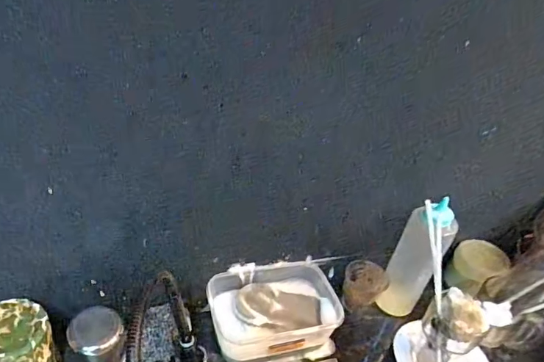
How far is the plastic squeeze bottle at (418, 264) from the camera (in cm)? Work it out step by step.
Opposite edges: (447, 196), (388, 314)
True size ~ 21.9 cm
Apparent size = sqrt((447 - 388)**2 + (314 - 196)**2) = 132 px
Focal length ~ 440 px
Depth = focal length * true size / apparent size = 440 * 21.9 / 132 = 73.0 cm
